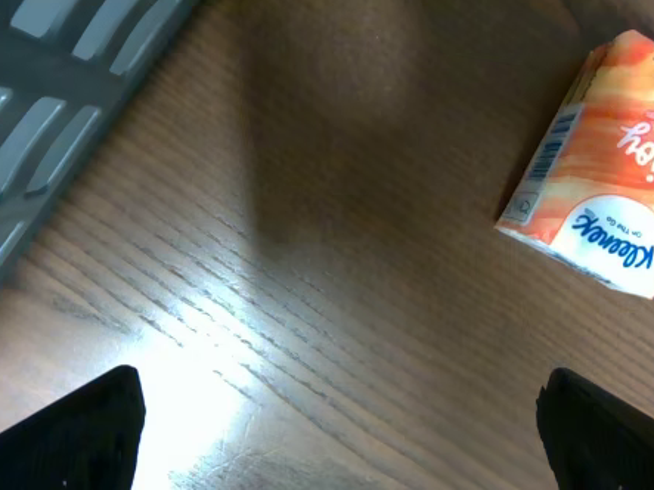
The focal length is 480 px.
how much to move the arm left or right and up or down so it lines up with the orange packet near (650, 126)
a. 10.2 cm to the left, then 3.3 cm up b. 10.2 cm to the left, then 3.3 cm down c. 10.2 cm to the right, then 3.3 cm up d. 10.2 cm to the right, then 3.3 cm down
Answer: c
How far should I advance the hand so its fingertips are level with the orange packet?
a. 11.9 cm b. 8.1 cm c. 5.6 cm
Answer: b
